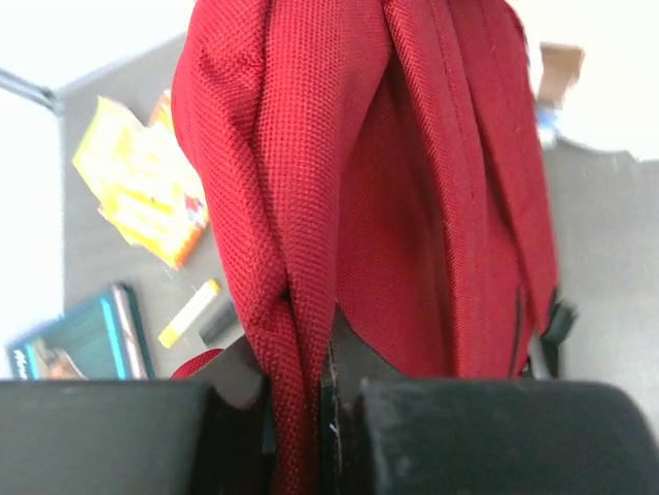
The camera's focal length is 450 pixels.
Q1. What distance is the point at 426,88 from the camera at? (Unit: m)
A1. Roughly 0.148m from the viewpoint.

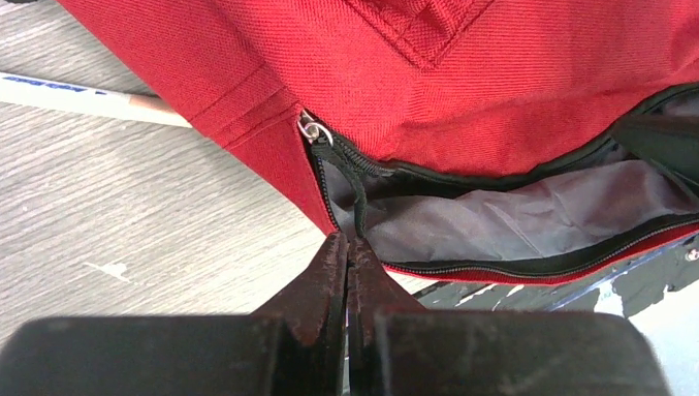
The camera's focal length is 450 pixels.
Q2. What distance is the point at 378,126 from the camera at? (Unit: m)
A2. Roughly 0.160m from the viewpoint.

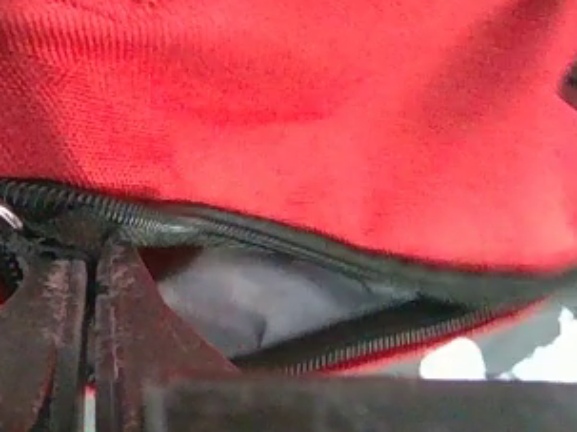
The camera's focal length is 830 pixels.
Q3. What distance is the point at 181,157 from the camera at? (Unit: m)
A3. Roughly 0.158m from the viewpoint.

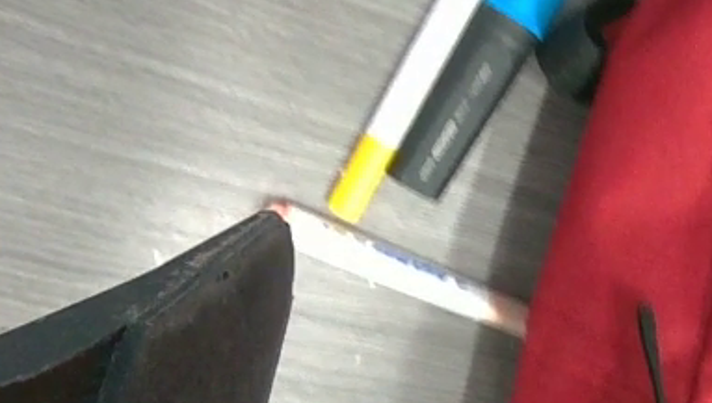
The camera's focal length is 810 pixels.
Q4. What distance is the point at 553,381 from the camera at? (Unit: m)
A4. Roughly 0.282m from the viewpoint.

